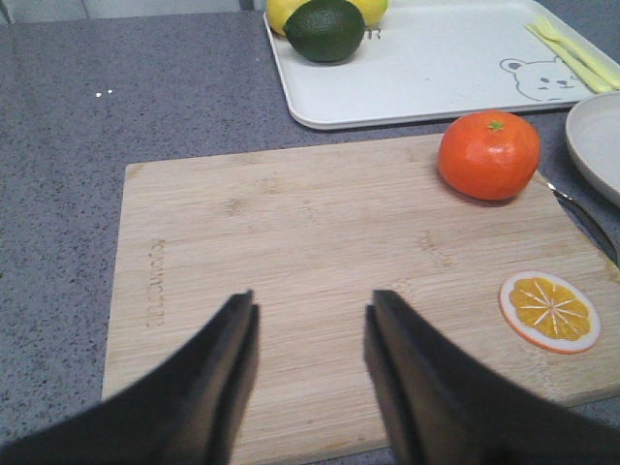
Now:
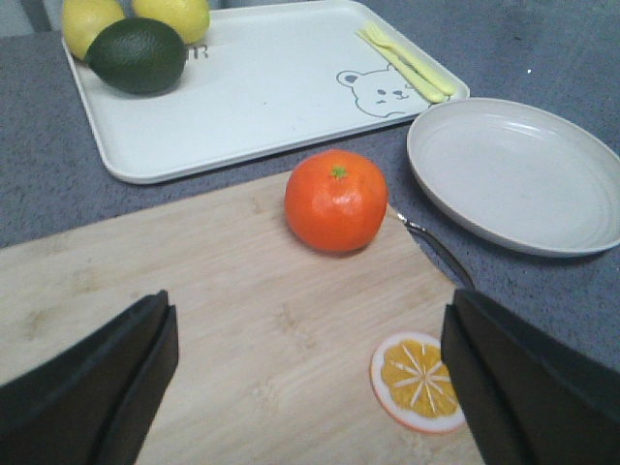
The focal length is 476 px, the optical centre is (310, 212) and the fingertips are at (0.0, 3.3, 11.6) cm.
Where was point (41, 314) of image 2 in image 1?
[239, 201]
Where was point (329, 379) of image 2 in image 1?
[460, 290]
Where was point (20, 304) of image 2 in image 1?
[225, 192]
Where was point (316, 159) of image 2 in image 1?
[474, 114]
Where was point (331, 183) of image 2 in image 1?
[487, 134]
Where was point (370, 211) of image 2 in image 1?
[521, 165]
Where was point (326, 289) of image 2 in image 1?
[467, 227]
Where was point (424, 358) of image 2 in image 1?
[554, 294]
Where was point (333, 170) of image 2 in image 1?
[490, 124]
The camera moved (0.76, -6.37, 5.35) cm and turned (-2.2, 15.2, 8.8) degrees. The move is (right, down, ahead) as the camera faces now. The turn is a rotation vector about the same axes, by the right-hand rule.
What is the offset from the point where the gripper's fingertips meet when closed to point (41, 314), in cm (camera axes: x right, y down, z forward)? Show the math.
In image 1: (239, 201)
Lens distortion: small
With the camera's turn undone = (239, 201) rotated by (2.2, -15.2, -8.8) degrees = (99, 203)
Shift in y = 203 - 314 = -111 px
Pixels from centre = 203 - 212 = -9 px
Depth = (focal length × move down - pixels from centre × move ahead) / shift = (476 × (-6.37) - (-9) × 5.35) / (-111) = (-3032.12 - (-48.15)) / (-111) = -2983.97 / (-111) = 26.9 cm
Right of the camera ≈ -15.1 cm
Down from the camera ≈ 5.6 cm
Offset = (right, down, depth) - fingertips = (-15.1, 5.6, 26.9) - (0.0, 3.3, 11.6) = (-15.1, 2.3, 15.3) cm
Would closing now pinch that exact spot? no
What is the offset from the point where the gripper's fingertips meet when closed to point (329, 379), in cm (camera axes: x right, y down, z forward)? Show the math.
In image 1: (460, 290)
Lens distortion: small
With the camera's turn undone = (460, 290) rotated by (2.2, -15.2, -8.8) degrees = (337, 255)
Shift in y = 255 - 379 = -124 px
Pixels from centre = 255 - 212 = 43 px
Depth = (focal length × move down - pixels from centre × move ahead) / shift = (476 × (-6.37) - 43 × 5.35) / (-124) = (-3032.12 - 230.05) / (-124) = -3262.17 / (-124) = 26.3 cm
Right of the camera = (x - centre x) × depth / focal length = (329 - 310) × 26.3 / 476 = 1.0 cm
Down from the camera = (y - centre y) × depth / focal length = (379 - 212) × 26.3 / 476 = 9.2 cm
Offset = (right, down, depth) - fingertips = (1.0, 9.2, 26.3) - (0.0, 3.3, 11.6) = (1.0, 5.9, 14.7) cm
Would closing now pinch that exact spot? no
